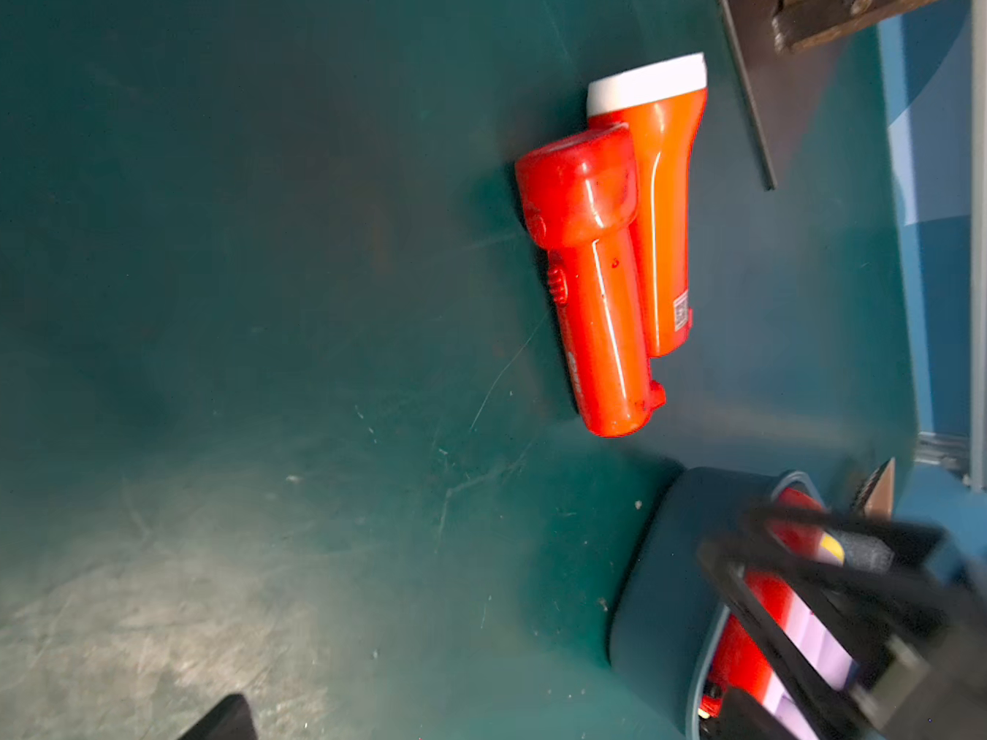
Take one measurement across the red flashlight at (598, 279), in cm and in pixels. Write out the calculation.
Actual size ≈ 11.9 cm
Endpoints: (570, 137), (629, 433)
Size in pixels = √((629 - 570)² + (433 - 137)²) = 302 px
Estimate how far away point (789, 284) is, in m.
0.37
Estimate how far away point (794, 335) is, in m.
0.39
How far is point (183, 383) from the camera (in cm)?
14.0
